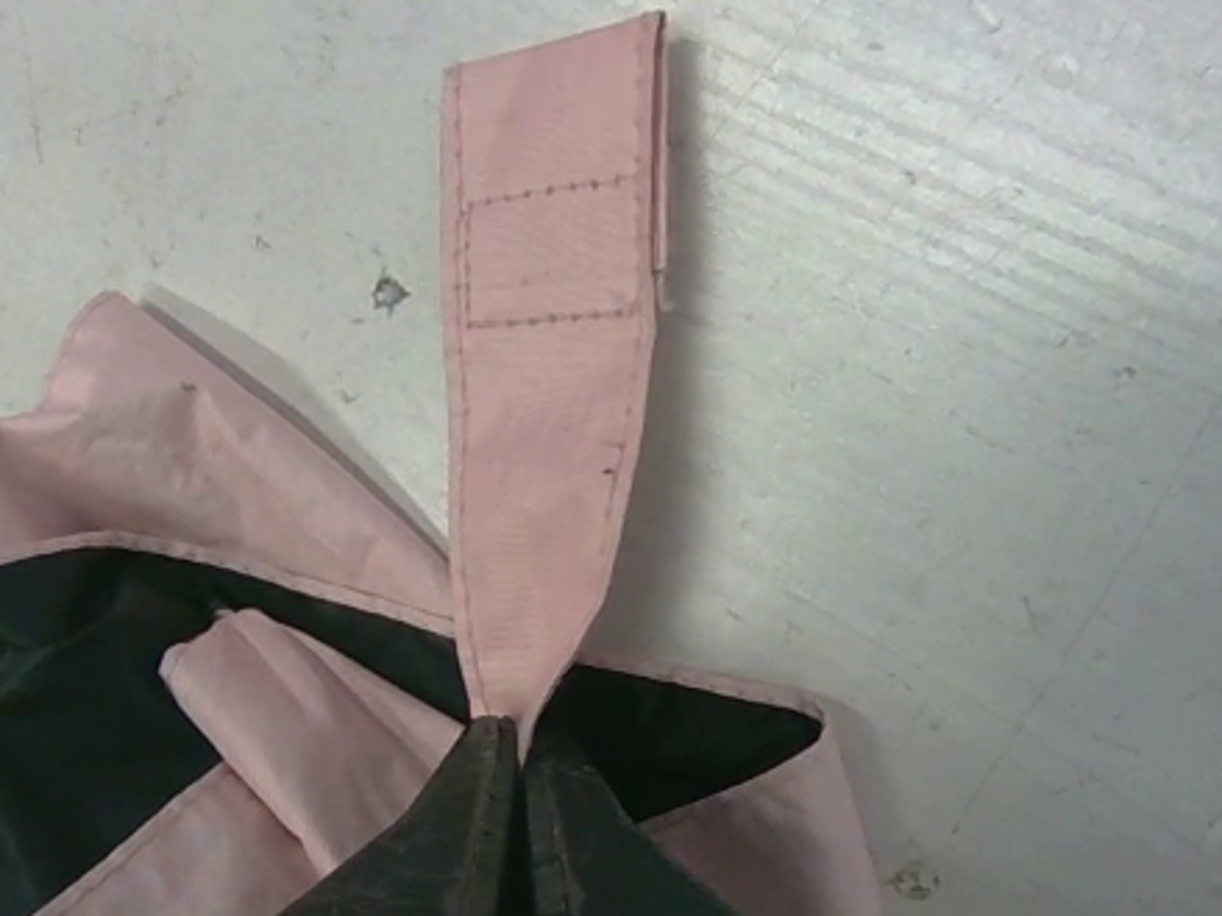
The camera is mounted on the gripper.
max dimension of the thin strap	73 millimetres
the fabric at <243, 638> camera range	161 millimetres
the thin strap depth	135 millimetres
